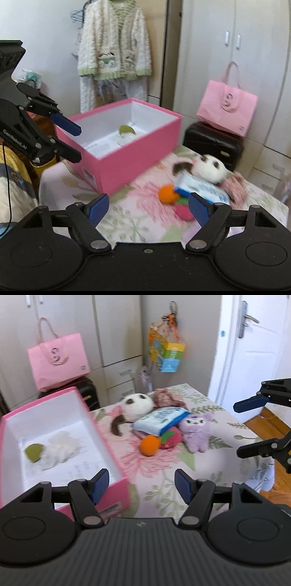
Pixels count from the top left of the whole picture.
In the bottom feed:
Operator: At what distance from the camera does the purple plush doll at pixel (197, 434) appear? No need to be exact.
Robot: 36 cm
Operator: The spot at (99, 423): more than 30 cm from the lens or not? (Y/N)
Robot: Y
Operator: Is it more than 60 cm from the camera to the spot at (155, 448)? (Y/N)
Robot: N
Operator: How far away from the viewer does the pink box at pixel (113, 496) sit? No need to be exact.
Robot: 21 cm
